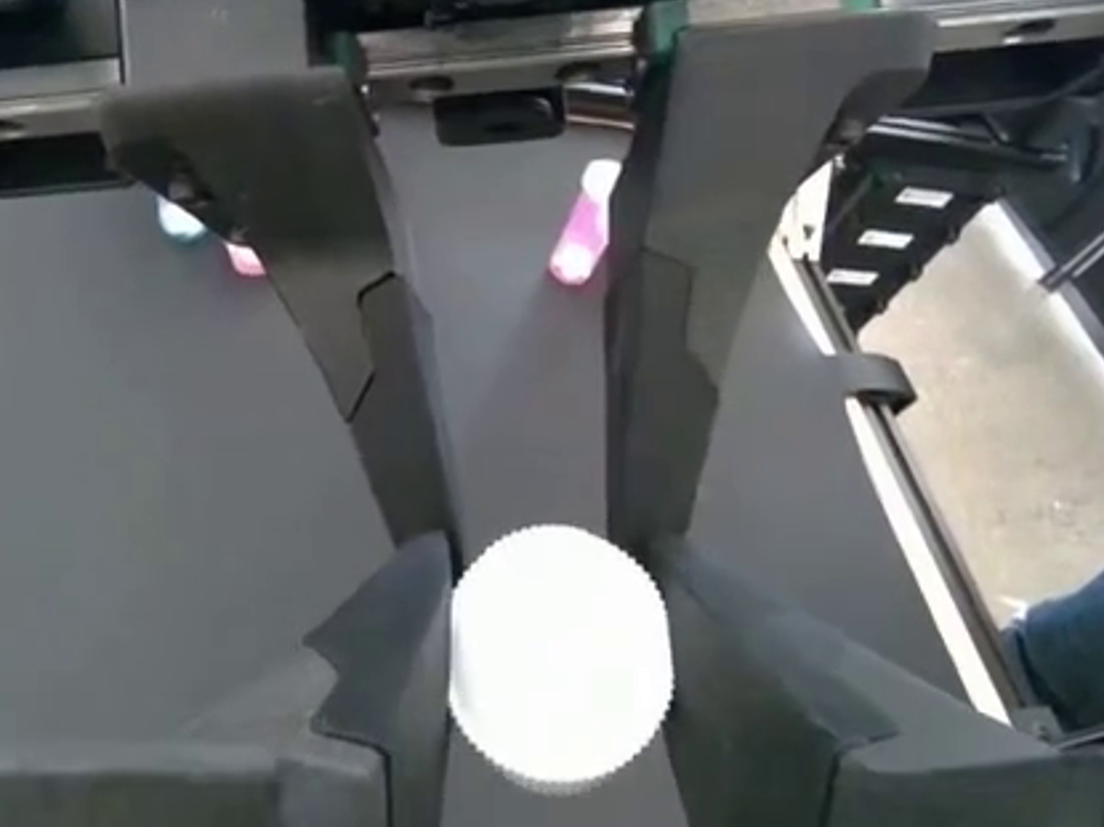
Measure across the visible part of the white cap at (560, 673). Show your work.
Actual size ≈ 2.9 cm
Edge pixels: (556, 794), (567, 528)
Size in the image = sqrt((567 - 556)^2 + (794 - 528)^2) = 266 px
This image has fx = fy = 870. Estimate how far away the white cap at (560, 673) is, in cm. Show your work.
Distance from the camera = focal length * actual size / size in the image = 870 * 2.9 / 266 = 9.5 cm
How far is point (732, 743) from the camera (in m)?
0.076
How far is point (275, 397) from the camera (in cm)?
36.2
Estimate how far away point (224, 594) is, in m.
0.310
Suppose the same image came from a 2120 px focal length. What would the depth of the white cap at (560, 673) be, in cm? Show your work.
Distance from the camera = focal length * actual size / size in the image = 2120 * 2.9 / 266 = 23.1 cm
